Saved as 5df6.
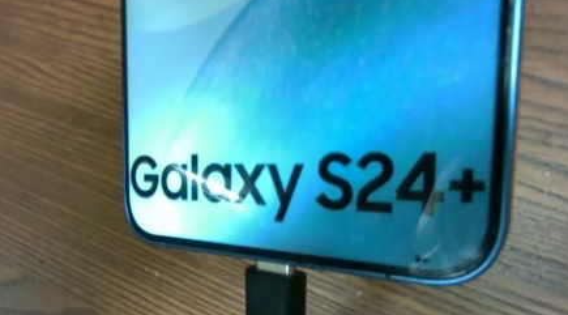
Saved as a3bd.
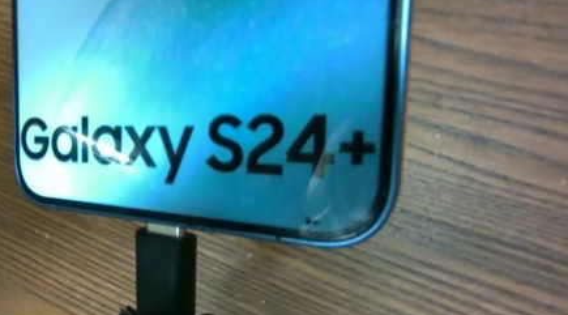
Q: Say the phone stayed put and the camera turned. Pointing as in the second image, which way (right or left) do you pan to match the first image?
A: left
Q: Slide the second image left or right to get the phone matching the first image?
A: right
